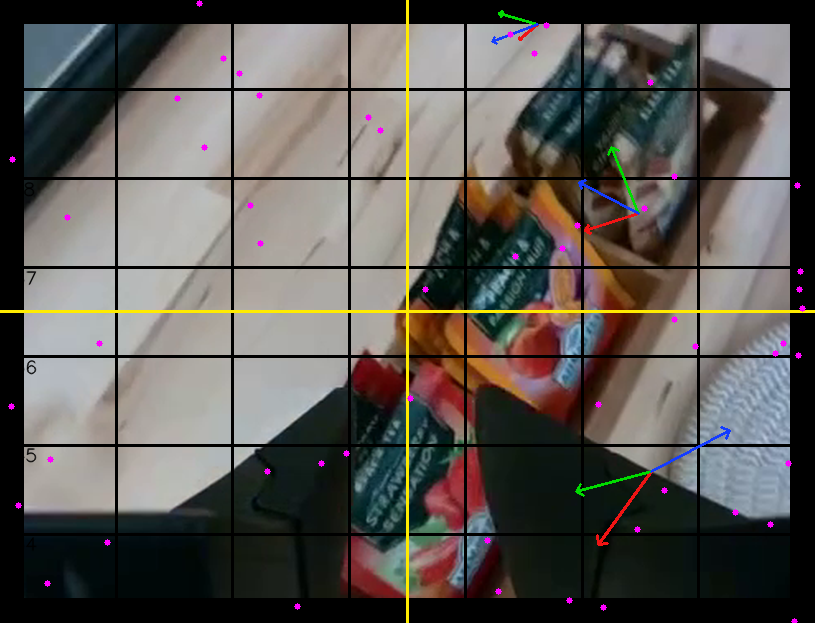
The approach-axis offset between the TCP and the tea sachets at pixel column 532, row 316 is 2.9 inches.
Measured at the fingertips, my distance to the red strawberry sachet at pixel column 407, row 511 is 2.5 inches.
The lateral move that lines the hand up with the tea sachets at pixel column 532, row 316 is 1.8 inches right.
